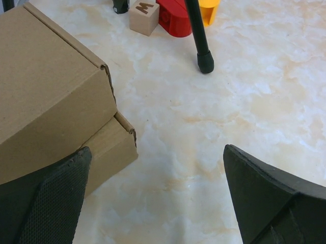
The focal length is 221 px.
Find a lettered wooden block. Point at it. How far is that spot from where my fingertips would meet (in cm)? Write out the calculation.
Where the fingertips would meet: at (158, 150), depth ≈ 14.9 cm
Lettered wooden block: at (145, 17), depth ≈ 27.4 cm
Forward = object depth − fingertip depth = 27.4 − 14.9 = 12.5 cm
Right of the fingertips ≈ -1.7 cm
Down from the fingertips ≈ -15.1 cm
Distance = √(forward² + right² + down²) = √(12.5² + (-1.7)² + (-15.1)²) = 19.7 cm
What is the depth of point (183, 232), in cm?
19.0
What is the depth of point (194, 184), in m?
0.209
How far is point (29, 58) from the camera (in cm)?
13.7
